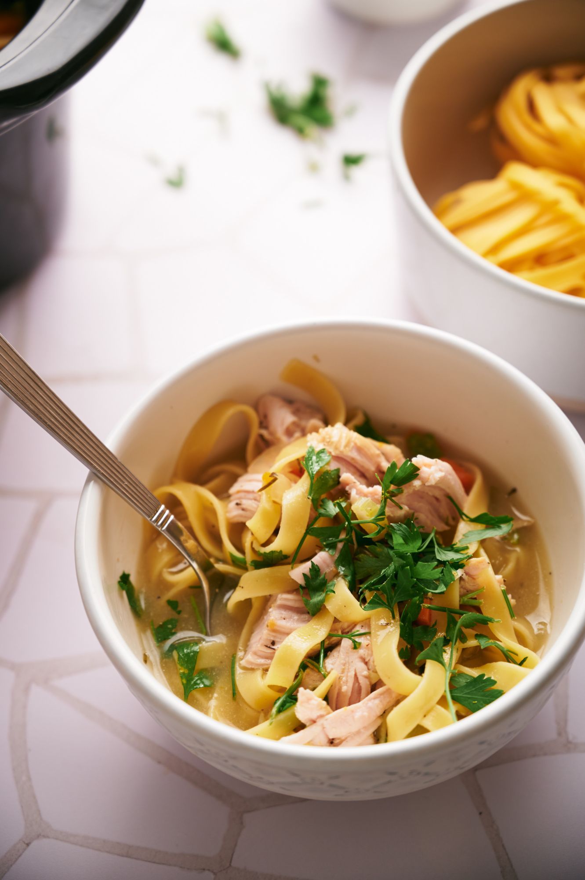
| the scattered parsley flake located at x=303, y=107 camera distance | 53.1 centimeters. |
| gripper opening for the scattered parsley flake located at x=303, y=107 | 2.8 centimeters. |
